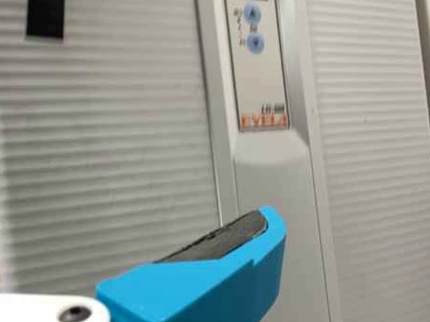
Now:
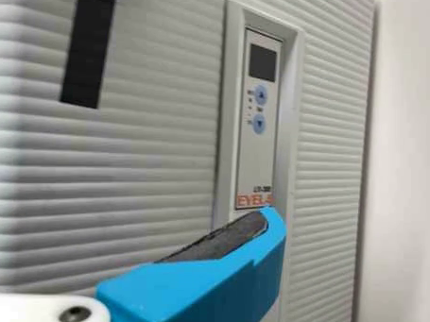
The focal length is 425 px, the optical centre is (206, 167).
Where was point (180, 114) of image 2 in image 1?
[153, 38]
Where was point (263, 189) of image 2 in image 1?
[274, 108]
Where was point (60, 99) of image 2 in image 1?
[27, 34]
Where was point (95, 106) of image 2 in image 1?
[62, 37]
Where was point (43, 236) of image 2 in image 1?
[28, 153]
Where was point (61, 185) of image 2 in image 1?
[39, 108]
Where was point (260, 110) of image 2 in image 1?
[254, 29]
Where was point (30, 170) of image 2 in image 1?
[9, 96]
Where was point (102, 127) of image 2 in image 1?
[71, 55]
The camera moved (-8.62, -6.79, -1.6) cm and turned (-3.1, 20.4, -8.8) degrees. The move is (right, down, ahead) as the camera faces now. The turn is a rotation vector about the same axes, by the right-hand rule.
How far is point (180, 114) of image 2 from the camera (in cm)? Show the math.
In image 1: (153, 38)
Lens distortion: small
Without the rotation = (153, 38) rotated by (3.1, -20.4, 8.8) degrees = (9, -24)
Parallax in x = 9 - 180 = -171 px
Pixels from centre = 9 - 206 = -197 px
Depth = (focal length * move right - pixels from centre * move ahead) / parallax = (425 * (-8.62) - (-197) * (-1.6)) / (-171) = (-3663.5 - 315.2) / (-171) = -3978.7 / (-171) = 23.3 cm
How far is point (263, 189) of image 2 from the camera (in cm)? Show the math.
In image 1: (274, 108)
Lens distortion: small
Without the rotation = (274, 108) rotated by (3.1, -20.4, 8.8) degrees = (132, 83)
Parallax in x = 132 - 263 = -131 px
Pixels from centre = 132 - 206 = -74 px
Depth = (focal length * move right - pixels from centre * move ahead) / parallax = (425 * (-8.62) - (-74) * (-1.6)) / (-131) = (-3663.5 - 118.4) / (-131) = -3781.9 / (-131) = 28.9 cm
